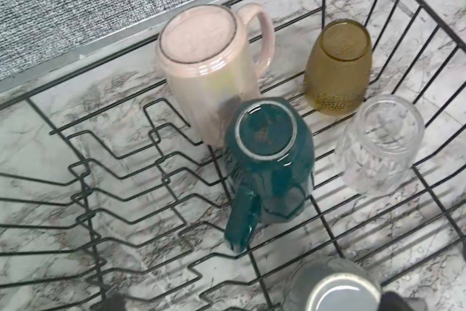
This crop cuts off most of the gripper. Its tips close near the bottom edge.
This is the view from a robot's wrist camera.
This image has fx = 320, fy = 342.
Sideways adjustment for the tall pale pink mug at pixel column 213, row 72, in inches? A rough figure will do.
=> Centering the tool tip on the tall pale pink mug at pixel column 213, row 72 calls for a sideways translation of 1 in to the left.
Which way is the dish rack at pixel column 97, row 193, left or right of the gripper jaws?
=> With the gripper as reference, the dish rack at pixel column 97, row 193 sits to the left.
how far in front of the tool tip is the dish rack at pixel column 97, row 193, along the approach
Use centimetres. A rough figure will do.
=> Counting only the direction the gripper points, the dish rack at pixel column 97, row 193 is ahead of the jaw tips by 24 cm.
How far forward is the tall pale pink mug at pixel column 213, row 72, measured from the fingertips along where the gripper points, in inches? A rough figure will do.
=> Counting only the direction the gripper points, the tall pale pink mug at pixel column 213, row 72 is ahead of the jaw tips by 8 in.
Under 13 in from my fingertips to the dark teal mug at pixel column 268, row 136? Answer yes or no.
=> Yes
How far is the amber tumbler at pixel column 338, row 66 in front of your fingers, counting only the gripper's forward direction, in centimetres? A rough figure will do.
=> Counting only the direction the gripper points, the amber tumbler at pixel column 338, row 66 is ahead of the jaw tips by 24 cm.
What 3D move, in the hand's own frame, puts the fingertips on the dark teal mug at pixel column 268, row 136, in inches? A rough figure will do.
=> In the end effector's own frame, reaching the dark teal mug at pixel column 268, row 136 takes a move of 1 in to the right, 1 in down and 6 in forward.
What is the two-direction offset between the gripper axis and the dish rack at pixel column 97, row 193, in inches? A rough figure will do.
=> The alignment correction needed for the dish rack at pixel column 97, row 193 in gripper coordinates is 7 in to the left and 6 in down.
